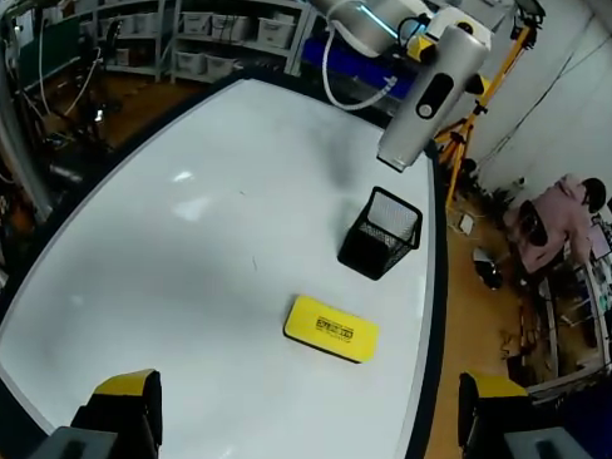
Work out how long the yellow eraser @ (319, 325) is.
Options: 0.08 m | 0.05 m | 0.16 m | 0.11 m
Answer: 0.11 m
I'd like the distance from the camera to the yellow eraser @ (319, 325).
Options: 0.49 m | 0.30 m
Answer: 0.30 m
